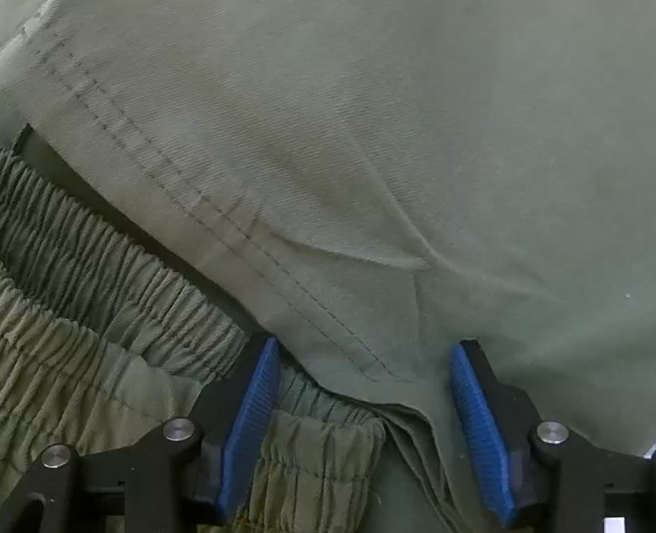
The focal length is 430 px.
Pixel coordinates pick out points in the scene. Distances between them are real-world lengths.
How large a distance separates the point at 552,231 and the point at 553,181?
1.3 centimetres

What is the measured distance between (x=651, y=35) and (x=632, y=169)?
0.046m

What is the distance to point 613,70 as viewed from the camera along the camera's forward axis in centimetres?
9.2

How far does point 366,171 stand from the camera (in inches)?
4.05

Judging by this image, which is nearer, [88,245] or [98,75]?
[98,75]

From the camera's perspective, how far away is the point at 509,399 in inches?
3.32

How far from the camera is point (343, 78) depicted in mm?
98

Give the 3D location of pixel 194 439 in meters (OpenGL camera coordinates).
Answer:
(-0.026, -0.033, -0.073)

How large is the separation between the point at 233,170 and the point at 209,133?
0.011m

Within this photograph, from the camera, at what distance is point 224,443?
7.5cm

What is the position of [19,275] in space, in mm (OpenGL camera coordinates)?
(-100, -5, -112)

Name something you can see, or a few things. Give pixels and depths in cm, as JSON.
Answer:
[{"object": "green pants", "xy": [393, 72], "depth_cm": 9.8}]

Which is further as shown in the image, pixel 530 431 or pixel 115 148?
pixel 115 148

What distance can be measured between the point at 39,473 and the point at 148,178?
7.5 centimetres

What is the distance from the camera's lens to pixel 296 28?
9.5 centimetres

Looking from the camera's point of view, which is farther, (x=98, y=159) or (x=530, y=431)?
(x=98, y=159)

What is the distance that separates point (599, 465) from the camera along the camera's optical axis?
0.059 meters

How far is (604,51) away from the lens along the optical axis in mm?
92
